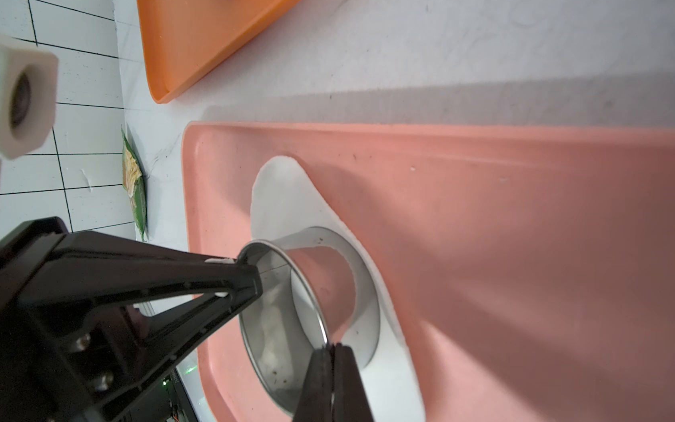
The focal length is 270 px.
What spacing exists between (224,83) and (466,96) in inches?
6.78

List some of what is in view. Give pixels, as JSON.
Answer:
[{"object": "orange tray", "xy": [208, 32]}]

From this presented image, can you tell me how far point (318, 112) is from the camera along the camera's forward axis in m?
0.130

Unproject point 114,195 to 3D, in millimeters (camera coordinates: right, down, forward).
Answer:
(-459, -31, 551)

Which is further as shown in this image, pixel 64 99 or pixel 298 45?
pixel 64 99

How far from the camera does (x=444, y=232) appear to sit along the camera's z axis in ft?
0.316

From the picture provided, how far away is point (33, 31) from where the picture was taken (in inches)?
16.43

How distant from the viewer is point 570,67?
6.8cm

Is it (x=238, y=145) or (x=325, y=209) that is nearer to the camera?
(x=325, y=209)

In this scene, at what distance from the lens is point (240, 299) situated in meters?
0.130

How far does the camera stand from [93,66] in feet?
1.547

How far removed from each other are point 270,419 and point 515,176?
9.22 inches

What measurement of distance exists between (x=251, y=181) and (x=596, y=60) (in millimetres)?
169

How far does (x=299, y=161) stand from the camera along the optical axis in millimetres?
139

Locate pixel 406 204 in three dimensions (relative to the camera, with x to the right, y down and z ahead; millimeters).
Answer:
(27, -2, 104)

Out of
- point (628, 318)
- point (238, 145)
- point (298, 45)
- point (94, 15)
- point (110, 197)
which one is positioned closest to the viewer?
point (628, 318)

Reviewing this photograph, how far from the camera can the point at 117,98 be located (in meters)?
0.503

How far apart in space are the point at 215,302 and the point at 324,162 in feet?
0.270
